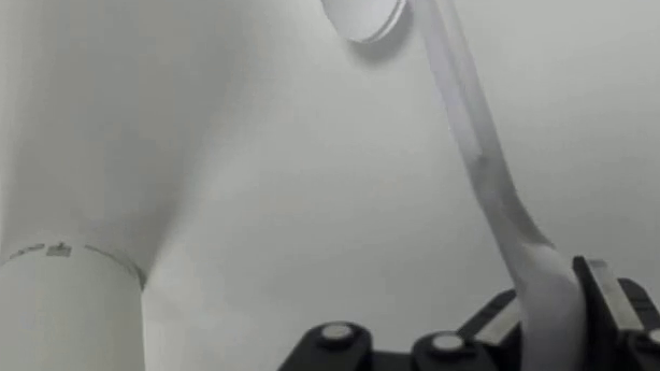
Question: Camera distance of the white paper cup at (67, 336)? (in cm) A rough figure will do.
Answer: 25 centimeters

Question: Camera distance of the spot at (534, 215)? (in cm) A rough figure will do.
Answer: 32 centimeters

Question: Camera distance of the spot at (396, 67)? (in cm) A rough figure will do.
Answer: 28 centimeters

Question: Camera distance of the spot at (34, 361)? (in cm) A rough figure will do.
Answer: 23 centimeters

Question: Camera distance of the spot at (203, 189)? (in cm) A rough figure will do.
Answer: 30 centimeters

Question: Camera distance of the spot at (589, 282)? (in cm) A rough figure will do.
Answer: 15 centimeters

